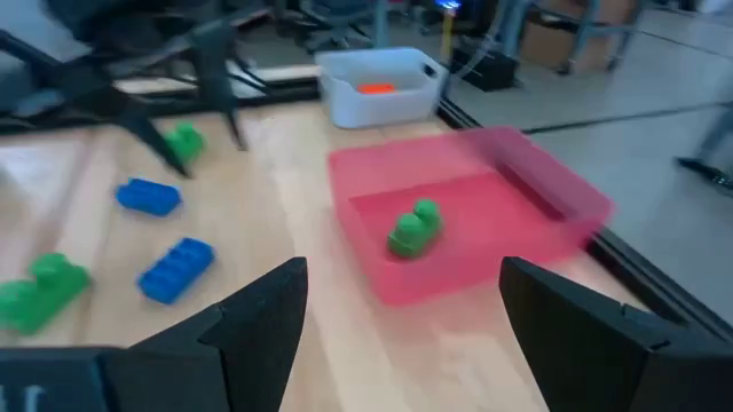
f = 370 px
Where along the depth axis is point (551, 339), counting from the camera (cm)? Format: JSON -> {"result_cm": 8.1}
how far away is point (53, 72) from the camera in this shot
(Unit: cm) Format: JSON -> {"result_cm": 20.1}
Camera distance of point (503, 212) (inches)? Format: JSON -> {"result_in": 17.2}
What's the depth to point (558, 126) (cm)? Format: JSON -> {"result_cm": 233.9}
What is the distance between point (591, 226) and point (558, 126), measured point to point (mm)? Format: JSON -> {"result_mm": 2292}
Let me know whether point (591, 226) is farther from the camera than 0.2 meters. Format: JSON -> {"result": true}
